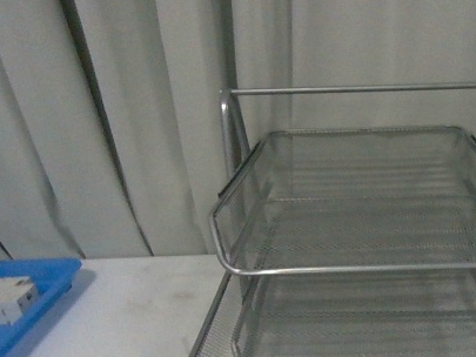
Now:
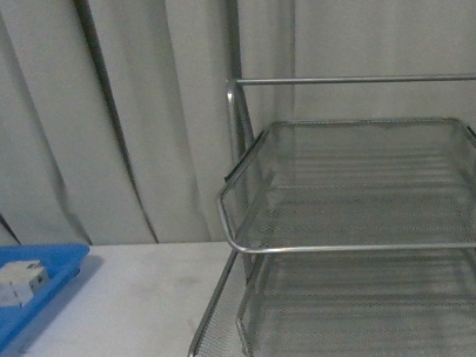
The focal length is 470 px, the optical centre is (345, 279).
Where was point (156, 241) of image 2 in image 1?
[151, 254]
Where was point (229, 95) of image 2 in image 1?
[223, 106]
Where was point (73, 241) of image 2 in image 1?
[65, 255]
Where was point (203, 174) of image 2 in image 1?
[198, 185]
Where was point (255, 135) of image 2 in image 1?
[251, 146]
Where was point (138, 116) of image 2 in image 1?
[129, 127]
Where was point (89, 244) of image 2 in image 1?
[82, 258]
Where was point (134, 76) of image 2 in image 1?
[125, 86]
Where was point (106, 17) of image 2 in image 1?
[95, 24]
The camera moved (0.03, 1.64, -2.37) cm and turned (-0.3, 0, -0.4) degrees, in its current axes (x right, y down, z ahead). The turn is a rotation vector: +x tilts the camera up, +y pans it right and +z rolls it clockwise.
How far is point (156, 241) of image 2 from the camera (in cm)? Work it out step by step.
Same point in image 1: (151, 254)
Lens distortion: small
Corrected for the turn = (151, 254) rotated by (0.3, 0, 0.4) degrees = (151, 250)
Parallax in y = 250 − 241 = 9 px, too small to triangulate
Depth by eye ≈ 76.3 cm
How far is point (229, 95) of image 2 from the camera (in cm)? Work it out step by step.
Same point in image 1: (223, 106)
Lens distortion: small
Corrected for the turn = (223, 106) rotated by (0.3, 0, 0.4) degrees = (224, 102)
Parallax in y = 102 − 95 = 7 px, too small to triangulate
Depth by eye ≈ 55.7 cm
